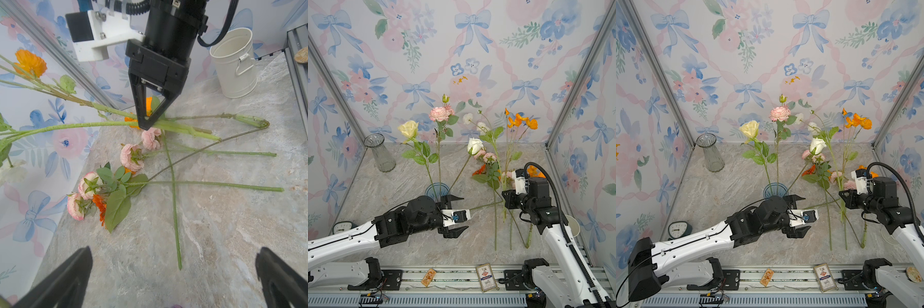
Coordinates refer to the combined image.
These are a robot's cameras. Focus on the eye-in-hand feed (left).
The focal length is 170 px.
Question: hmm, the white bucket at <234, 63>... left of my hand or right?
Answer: Right.

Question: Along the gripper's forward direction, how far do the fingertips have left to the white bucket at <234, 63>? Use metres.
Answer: 0.369 metres.

